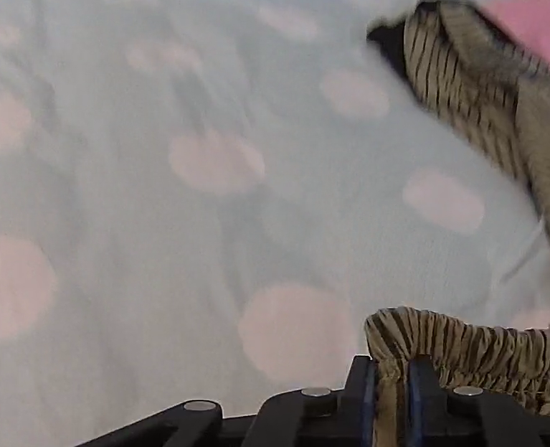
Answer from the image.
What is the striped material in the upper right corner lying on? the pale dotted cloth
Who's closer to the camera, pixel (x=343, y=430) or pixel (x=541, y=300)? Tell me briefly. Pixel (x=343, y=430), by the look of it.
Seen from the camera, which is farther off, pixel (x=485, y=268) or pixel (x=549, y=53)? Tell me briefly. Pixel (x=549, y=53).
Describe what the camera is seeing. A black gripper at the bottom edge is at a gathered tan and dark striped fabric, over a pale blue-grey cloth with pink dots, with more striped fabric at the upper right.
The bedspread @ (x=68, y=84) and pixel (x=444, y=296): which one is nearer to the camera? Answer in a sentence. That would be pixel (x=444, y=296).
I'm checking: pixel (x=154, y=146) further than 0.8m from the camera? no
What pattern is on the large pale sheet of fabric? It has pink polka dots on a pale blue-grey background.
